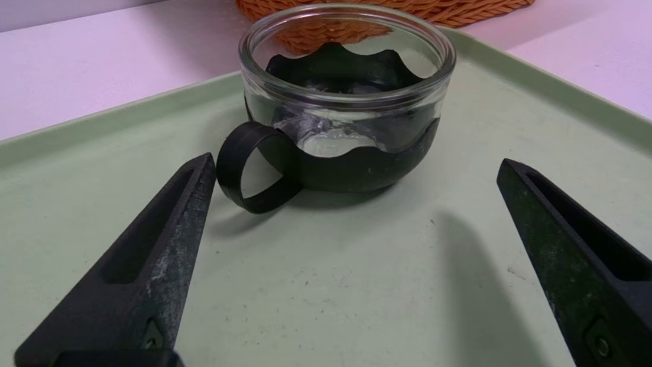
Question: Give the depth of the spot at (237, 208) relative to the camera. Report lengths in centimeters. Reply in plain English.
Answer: Along the camera's viewing axis, the spot at (237, 208) is 14.6 cm out.

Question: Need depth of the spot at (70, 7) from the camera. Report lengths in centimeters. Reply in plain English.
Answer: Relative to the camera, the spot at (70, 7) sits at a depth of 27.2 cm.

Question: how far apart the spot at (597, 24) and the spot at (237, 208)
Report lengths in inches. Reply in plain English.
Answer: The distance from the spot at (597, 24) to the spot at (237, 208) is 11.4 in.

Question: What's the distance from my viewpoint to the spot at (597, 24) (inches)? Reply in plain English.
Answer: Measured from the camera, the spot at (597, 24) is 10.7 in away.

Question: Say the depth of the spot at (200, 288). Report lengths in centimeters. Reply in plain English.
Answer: From the lens, the spot at (200, 288) is about 12.3 cm away.

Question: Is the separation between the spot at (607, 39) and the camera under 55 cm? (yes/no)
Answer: Yes

